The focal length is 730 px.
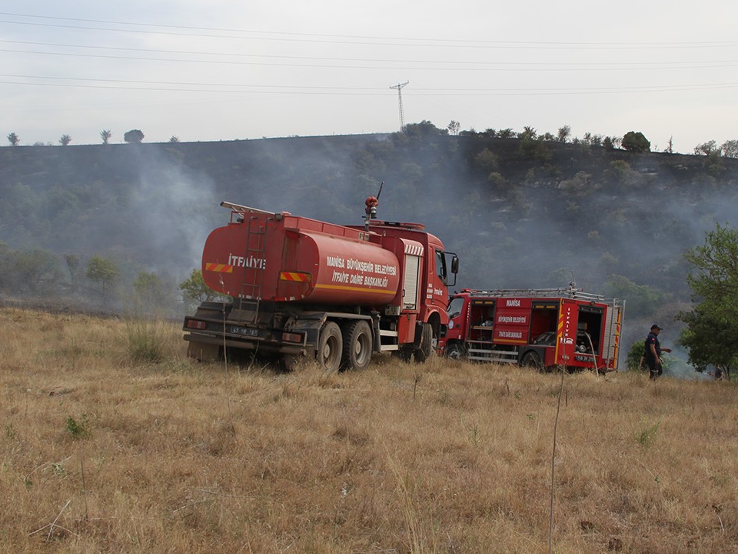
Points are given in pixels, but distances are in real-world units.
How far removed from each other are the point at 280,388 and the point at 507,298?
39.8 ft

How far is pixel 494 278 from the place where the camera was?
52734mm

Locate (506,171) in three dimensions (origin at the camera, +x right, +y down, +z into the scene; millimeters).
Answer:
(13515, -10328, 70319)

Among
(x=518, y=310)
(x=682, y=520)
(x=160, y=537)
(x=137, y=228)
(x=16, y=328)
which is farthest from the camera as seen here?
(x=137, y=228)

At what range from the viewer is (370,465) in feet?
22.2

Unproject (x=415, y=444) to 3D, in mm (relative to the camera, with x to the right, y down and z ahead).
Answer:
(483, 1710, 7472)

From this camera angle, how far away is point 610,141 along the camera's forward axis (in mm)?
75409

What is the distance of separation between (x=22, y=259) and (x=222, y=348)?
3249cm

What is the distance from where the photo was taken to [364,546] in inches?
191

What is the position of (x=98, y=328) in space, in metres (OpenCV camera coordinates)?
(-6.71, 1.29, 18.69)

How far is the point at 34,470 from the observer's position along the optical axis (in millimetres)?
5891

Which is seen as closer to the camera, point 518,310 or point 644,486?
point 644,486

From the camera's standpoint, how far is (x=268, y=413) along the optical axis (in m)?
8.80

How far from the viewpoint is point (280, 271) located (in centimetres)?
1369

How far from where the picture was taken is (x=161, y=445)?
280 inches

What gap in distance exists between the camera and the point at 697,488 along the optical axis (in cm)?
641

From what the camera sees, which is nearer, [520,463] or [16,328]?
[520,463]

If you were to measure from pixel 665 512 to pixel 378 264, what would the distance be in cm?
1044

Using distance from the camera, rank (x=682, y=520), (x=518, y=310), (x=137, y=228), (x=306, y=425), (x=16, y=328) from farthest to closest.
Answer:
(x=137, y=228), (x=518, y=310), (x=16, y=328), (x=306, y=425), (x=682, y=520)

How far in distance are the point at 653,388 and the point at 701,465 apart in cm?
835

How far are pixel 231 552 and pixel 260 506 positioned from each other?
82 cm

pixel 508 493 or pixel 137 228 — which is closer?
pixel 508 493

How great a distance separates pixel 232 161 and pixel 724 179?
46.6m
